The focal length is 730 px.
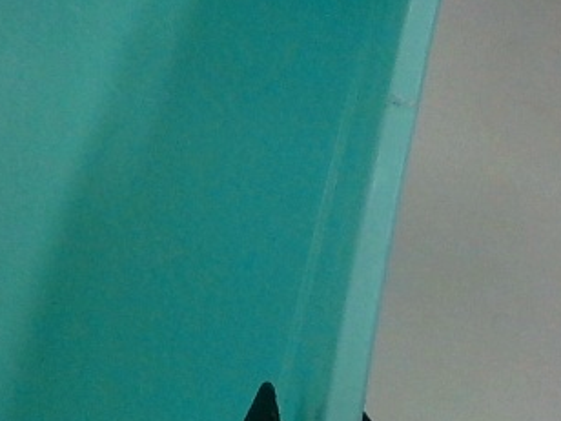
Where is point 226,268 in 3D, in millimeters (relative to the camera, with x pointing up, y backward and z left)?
(-14, -177, 13)

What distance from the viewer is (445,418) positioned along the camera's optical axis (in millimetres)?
259

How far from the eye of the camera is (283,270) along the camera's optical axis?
6.95 inches

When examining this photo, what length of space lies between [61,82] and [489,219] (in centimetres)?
18.0

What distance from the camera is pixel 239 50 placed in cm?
19.5

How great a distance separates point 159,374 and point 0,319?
0.136ft

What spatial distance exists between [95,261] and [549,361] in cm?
17.9

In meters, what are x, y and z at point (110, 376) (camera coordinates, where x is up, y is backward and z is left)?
(-0.039, -0.168, 0.040)

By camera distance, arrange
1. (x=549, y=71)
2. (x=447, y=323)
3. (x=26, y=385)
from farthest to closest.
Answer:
(x=549, y=71)
(x=447, y=323)
(x=26, y=385)

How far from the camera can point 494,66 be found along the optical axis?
33.3cm

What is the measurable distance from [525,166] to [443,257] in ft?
0.192

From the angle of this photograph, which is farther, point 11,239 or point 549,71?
point 549,71

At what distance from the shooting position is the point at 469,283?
284 mm

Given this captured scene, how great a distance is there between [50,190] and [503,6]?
0.816ft

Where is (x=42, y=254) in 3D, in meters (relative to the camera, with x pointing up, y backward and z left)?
(-0.011, -0.178, 0.059)

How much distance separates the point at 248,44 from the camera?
19.6cm

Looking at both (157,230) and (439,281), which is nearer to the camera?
(157,230)

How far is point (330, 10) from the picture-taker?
0.198 metres

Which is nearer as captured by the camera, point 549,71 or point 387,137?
point 387,137

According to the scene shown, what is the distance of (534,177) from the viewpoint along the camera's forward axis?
0.309 metres

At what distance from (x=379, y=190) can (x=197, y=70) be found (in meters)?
0.119

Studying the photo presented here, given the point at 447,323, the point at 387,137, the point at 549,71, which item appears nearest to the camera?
the point at 387,137

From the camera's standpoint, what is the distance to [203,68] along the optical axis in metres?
0.193
